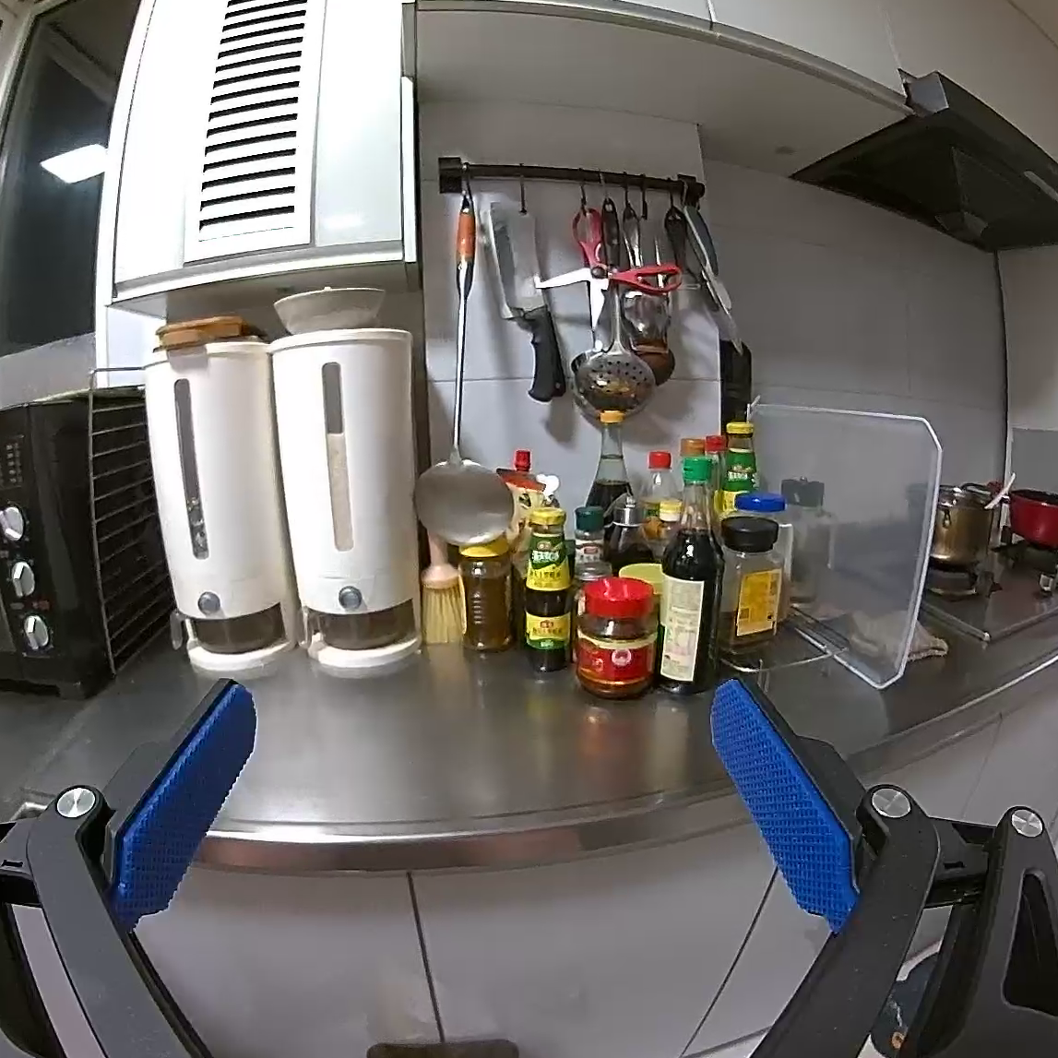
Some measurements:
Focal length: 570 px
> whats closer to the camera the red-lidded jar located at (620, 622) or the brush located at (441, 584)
the red-lidded jar
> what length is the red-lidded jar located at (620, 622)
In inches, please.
approximately 5.0 in
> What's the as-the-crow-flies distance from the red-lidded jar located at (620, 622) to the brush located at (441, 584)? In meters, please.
approximately 0.247 m
